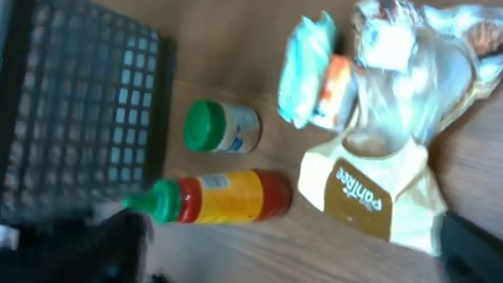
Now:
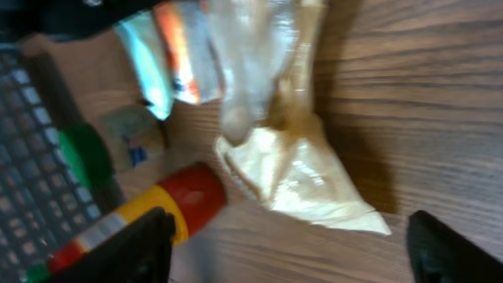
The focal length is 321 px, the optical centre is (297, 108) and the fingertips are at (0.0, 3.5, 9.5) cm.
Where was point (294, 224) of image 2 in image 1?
[345, 247]
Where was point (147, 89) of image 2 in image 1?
[290, 103]
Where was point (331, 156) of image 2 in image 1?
[437, 189]
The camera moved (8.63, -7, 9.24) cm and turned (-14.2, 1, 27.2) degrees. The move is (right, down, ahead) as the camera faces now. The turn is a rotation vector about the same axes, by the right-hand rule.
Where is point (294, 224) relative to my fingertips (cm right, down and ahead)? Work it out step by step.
In image 1: (345, 247)
Lens distortion: small
Without the rotation = (345, 247) rotated by (14.2, -1, -27.2) degrees = (373, 130)
Parallax in y = 130 − 224 = -94 px
Pixels from centre = 130 − 108 = 22 px
Depth = (focal length × move down − pixels from centre × move ahead) ÷ parallax = (321 × (-7) − 22 × 9.24) ÷ (-94) = (-2247 − 203.28) ÷ (-94) = -2450.28 ÷ (-94) = 26.1 cm
Right of the camera = (x − centre x) × depth ÷ focal length = (294 − 297) × 26.1 ÷ 321 = -0.2 cm
Down from the camera = (y − centre y) × depth ÷ focal length = (224 − 108) × 26.1 ÷ 321 = 9.4 cm
Offset = (right, down, depth) − fingertips = (-0.2, 9.4, 26.1) − (0.0, 3.5, 9.5) = (-0.2, 5.9, 16.6) cm
Between the fingers? no
